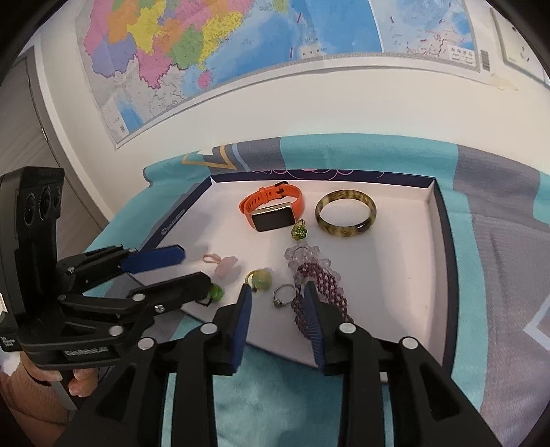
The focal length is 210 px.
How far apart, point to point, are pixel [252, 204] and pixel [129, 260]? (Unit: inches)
5.9 inches
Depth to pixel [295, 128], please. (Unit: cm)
28.4 centimeters
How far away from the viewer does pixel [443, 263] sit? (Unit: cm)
12.2 centimeters
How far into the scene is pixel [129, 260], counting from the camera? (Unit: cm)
13.4 centimeters
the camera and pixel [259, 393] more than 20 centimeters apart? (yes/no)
No
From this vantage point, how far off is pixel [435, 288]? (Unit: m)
0.123 meters
